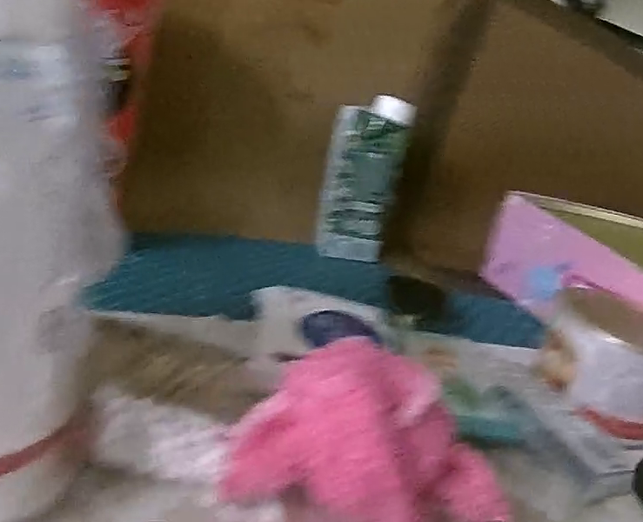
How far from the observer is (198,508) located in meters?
0.192

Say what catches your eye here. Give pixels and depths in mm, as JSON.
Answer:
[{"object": "crumpled pink cloth", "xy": [362, 448], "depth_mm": 182}]

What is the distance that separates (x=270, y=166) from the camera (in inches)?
20.68

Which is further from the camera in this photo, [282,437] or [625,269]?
[625,269]

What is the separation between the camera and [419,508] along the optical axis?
0.615 feet

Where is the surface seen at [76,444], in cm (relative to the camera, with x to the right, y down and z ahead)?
(-7.8, 5.5, 18.8)

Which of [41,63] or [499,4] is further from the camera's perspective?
[499,4]

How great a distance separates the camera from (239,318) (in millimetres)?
336

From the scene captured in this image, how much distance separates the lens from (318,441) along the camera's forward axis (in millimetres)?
183

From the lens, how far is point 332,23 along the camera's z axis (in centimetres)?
49.7

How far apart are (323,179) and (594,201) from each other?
0.863 ft

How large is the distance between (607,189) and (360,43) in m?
0.275

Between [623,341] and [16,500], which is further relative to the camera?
[623,341]

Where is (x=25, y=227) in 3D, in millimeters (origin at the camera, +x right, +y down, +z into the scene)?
(-76, -11, 157)

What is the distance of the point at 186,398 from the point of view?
203mm

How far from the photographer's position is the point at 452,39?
523 mm

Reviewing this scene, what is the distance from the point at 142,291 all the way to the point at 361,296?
0.141 meters

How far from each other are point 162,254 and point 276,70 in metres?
0.184
